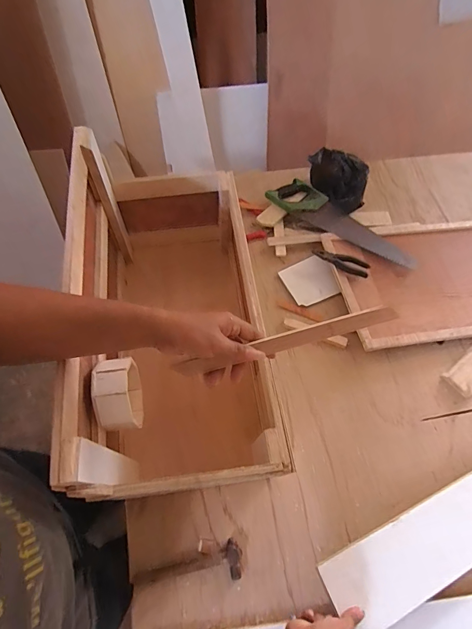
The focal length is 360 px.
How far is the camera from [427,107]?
1768 mm

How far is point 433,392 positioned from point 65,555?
2.498 ft

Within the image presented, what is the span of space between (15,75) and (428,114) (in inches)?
73.17

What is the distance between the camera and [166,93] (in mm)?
1351

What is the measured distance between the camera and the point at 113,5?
3.951 ft

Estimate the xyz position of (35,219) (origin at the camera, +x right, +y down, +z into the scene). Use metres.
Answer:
(-0.767, -0.361, 1.391)

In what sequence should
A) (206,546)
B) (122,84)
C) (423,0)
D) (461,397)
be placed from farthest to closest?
1. (423,0)
2. (122,84)
3. (461,397)
4. (206,546)

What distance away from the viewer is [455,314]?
871 millimetres

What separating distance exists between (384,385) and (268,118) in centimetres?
114.4

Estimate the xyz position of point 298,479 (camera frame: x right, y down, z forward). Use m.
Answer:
(0.125, 0.329, 0.728)

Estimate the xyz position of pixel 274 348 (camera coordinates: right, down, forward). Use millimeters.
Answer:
(51, 46, 492)

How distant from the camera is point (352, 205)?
1.006 m

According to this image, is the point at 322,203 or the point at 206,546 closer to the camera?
the point at 206,546

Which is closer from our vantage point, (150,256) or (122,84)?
(150,256)

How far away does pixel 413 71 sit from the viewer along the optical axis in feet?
5.508

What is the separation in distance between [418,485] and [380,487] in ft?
0.250

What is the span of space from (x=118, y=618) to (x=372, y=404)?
63.2 centimetres

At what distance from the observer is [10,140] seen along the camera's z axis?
1.186 meters

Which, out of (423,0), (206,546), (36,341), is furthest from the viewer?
(423,0)

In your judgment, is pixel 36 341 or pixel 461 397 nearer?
pixel 36 341

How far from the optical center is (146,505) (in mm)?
691

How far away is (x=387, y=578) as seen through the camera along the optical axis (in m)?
0.603

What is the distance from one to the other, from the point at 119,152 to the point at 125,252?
0.738 metres
